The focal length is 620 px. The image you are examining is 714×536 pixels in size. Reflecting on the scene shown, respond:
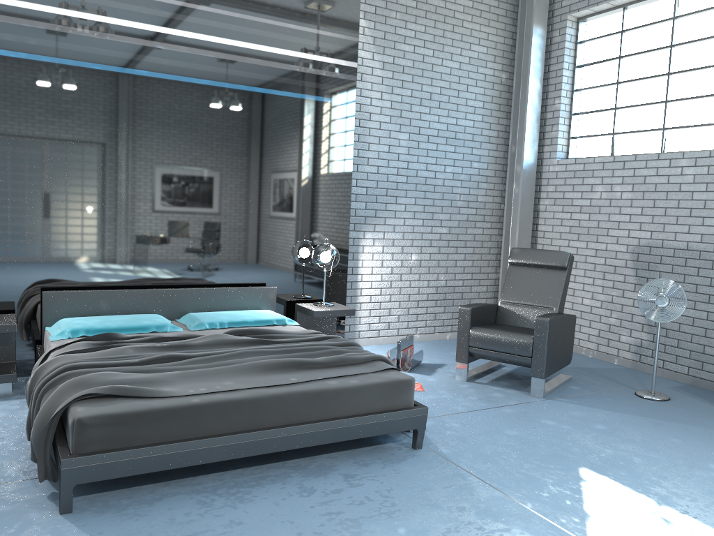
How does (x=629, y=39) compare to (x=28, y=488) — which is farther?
(x=629, y=39)

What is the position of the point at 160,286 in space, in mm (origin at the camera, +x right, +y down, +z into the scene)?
(-1606, 151, 5058)

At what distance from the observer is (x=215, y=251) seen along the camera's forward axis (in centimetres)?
525

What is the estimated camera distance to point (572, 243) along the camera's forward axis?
254 inches

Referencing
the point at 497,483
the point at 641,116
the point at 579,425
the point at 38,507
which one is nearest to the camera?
the point at 38,507

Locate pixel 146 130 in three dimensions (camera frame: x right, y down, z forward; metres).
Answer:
(-1.66, -1.09, 4.88)

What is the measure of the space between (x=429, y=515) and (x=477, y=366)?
116 inches

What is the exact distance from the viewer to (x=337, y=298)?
19.3 ft

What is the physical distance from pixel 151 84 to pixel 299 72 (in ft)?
4.23

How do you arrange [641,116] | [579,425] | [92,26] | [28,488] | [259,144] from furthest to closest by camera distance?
[641,116] > [259,144] > [92,26] > [579,425] > [28,488]

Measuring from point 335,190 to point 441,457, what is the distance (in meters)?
2.96

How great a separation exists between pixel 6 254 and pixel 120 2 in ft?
6.78

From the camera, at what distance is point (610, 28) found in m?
6.27

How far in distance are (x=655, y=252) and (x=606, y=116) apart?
157cm

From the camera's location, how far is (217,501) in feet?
9.35

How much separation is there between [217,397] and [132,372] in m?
0.54

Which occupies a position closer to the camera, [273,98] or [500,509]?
[500,509]

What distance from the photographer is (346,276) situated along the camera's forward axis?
591cm

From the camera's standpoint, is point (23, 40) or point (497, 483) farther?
point (23, 40)

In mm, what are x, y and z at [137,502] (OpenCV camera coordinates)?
(-996, 1062, 2800)

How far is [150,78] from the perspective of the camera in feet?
15.9

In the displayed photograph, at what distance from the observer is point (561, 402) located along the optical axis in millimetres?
4657

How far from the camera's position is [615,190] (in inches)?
236
